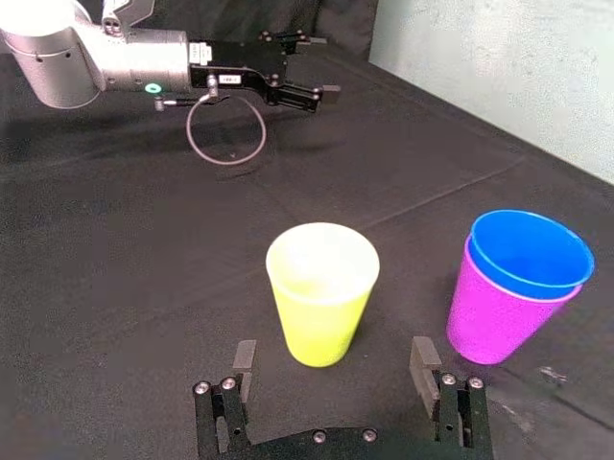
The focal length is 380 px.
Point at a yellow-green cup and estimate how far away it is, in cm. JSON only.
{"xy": [321, 288], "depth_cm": 25.6}
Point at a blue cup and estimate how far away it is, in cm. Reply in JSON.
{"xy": [530, 251], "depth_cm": 24.4}
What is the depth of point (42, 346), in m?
0.259
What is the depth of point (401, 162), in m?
0.454
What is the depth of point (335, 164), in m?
0.446
